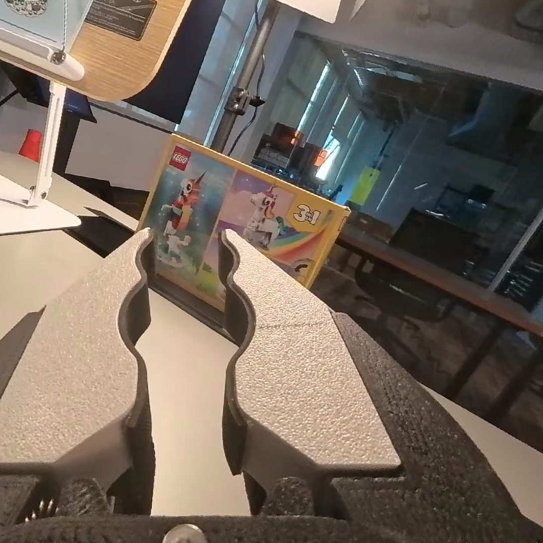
camera range to pixel column 222, row 503: 19.7 centimetres
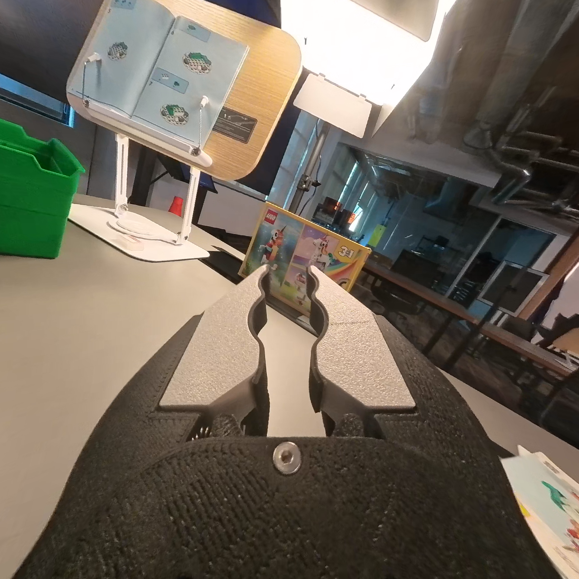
camera range to pixel column 107, row 402: 15.2 centimetres
